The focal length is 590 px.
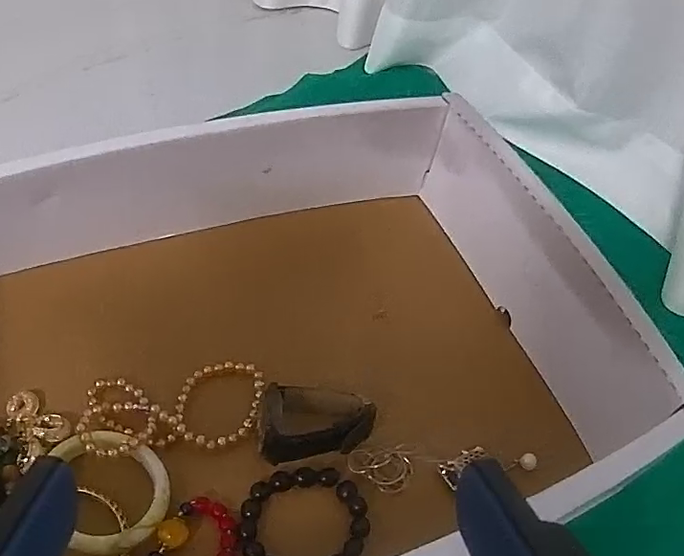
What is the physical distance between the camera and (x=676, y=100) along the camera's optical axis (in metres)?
0.468

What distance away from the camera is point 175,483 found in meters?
0.313

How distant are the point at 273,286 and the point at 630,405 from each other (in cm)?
26.0

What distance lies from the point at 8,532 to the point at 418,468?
300mm

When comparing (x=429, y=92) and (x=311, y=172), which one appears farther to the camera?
(x=429, y=92)

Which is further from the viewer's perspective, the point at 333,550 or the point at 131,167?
the point at 131,167

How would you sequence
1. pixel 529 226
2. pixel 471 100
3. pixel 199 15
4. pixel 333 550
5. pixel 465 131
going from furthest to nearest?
pixel 199 15, pixel 471 100, pixel 465 131, pixel 529 226, pixel 333 550

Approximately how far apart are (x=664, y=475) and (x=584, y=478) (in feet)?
0.583

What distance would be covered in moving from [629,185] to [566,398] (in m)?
0.270

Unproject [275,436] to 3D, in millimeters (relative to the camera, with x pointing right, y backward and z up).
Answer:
(-36, -312, -87)

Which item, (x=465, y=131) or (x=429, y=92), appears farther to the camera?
(x=429, y=92)

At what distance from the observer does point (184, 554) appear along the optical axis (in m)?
0.287

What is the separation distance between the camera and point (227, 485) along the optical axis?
31.9 centimetres

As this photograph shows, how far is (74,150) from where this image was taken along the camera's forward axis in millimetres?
346

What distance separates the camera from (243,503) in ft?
1.016

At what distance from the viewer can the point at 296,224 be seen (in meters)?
0.467

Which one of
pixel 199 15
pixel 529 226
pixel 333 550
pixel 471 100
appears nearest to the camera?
pixel 333 550

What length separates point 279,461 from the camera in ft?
1.058

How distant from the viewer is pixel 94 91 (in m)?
0.580

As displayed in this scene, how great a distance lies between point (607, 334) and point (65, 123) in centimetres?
52.3

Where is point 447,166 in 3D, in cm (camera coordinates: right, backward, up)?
(8.8, -47.5, 9.1)

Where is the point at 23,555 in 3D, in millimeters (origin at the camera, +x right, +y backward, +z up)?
(-50, -77, -45)

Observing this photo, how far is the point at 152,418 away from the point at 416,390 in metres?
0.172
